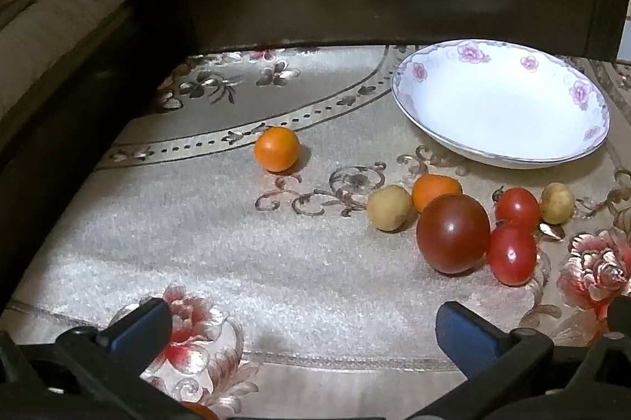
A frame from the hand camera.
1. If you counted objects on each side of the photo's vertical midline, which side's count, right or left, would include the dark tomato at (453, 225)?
right
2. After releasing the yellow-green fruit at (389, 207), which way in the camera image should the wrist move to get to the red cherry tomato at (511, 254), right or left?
right
